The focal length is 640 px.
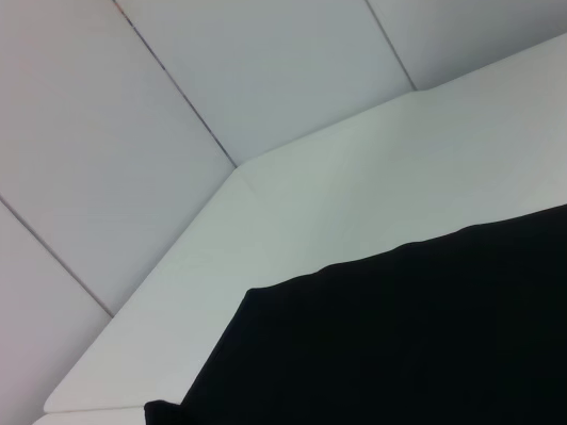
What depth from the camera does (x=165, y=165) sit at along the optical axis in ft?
3.75

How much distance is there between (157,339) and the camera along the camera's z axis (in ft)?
2.74

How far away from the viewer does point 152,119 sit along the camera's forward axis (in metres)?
1.14

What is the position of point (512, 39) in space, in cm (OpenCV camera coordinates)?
(31.2, -23.6, 88.8)

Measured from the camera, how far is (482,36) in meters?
0.90

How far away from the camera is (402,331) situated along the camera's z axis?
20.98 inches

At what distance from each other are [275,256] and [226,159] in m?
0.47

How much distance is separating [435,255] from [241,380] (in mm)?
221

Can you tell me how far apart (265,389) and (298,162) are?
53.8cm

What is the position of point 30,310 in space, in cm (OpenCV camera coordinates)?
(-36.3, 14.1, 94.1)

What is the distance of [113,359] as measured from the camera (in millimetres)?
869

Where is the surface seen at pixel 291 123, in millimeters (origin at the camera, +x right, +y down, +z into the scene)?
(14, -158, 1143)

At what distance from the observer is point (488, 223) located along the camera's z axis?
58.9 cm

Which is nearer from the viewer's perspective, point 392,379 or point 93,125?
point 392,379

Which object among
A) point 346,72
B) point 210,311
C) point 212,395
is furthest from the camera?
point 346,72

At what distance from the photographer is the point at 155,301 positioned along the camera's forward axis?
94.8 cm

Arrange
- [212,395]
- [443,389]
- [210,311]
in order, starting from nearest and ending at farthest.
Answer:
[443,389], [212,395], [210,311]

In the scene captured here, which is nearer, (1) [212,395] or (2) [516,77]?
(1) [212,395]

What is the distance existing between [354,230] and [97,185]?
488 millimetres

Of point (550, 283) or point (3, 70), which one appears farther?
point (3, 70)

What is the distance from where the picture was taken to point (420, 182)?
739 mm

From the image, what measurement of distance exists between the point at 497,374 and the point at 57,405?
63.5 centimetres

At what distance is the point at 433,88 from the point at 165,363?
54.9 centimetres
